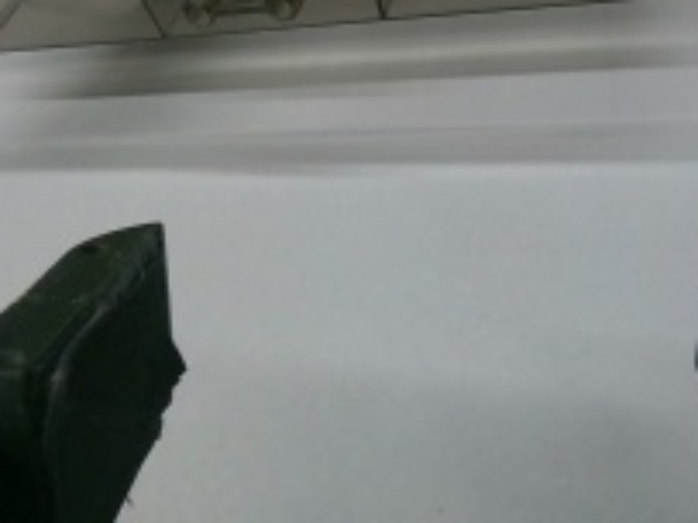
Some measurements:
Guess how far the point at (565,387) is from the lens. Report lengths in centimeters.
Around 15.8 cm
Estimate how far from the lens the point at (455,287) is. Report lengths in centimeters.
Around 18.2 cm
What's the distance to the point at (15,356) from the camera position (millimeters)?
Around 67 mm
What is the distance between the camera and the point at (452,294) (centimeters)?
Around 18.1 cm
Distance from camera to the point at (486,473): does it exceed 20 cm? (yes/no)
No
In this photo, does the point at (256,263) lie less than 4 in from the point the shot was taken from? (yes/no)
No
